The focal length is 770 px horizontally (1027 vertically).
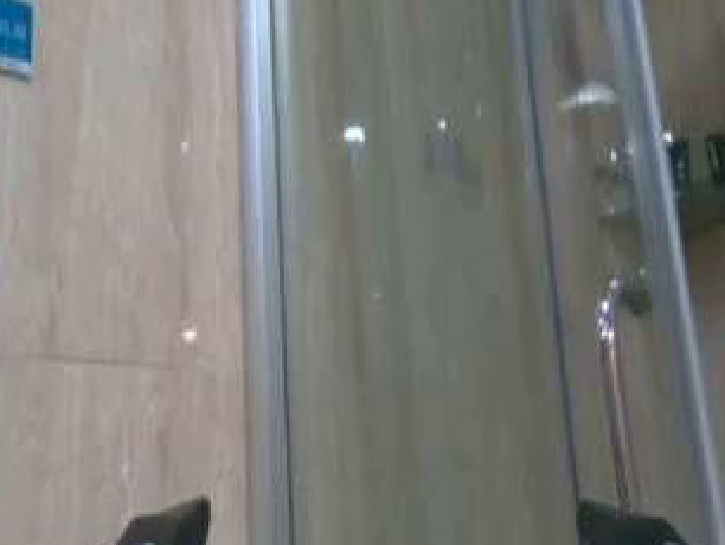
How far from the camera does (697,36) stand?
1.36 m

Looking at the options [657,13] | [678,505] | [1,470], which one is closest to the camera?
[678,505]

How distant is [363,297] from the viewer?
2.558 ft

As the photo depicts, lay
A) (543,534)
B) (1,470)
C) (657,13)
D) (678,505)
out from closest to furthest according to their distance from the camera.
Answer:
(678,505) < (543,534) < (1,470) < (657,13)

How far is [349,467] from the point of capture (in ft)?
2.45

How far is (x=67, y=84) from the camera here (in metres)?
0.75

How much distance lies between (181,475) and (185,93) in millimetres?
303

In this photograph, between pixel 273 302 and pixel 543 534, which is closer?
pixel 543 534

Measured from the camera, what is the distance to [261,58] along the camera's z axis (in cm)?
85.9

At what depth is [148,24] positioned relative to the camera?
812mm

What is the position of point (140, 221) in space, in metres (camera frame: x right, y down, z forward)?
(-0.221, -0.039, 0.766)

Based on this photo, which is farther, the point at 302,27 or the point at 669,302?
the point at 302,27

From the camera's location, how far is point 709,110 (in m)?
1.32

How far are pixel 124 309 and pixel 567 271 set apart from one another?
43.0 cm

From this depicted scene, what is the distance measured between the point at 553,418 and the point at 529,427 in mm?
28

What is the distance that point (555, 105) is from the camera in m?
0.54

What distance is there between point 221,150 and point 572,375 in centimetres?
46.4

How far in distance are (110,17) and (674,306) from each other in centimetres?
58.8

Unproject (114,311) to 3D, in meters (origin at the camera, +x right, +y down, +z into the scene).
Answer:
(-0.237, 0.028, 0.732)

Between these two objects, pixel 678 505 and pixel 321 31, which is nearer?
pixel 678 505

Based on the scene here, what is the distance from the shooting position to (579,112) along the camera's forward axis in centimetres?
53.1

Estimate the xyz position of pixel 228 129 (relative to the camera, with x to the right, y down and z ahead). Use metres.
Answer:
(-0.148, -0.119, 0.847)

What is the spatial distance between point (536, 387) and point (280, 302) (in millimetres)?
331
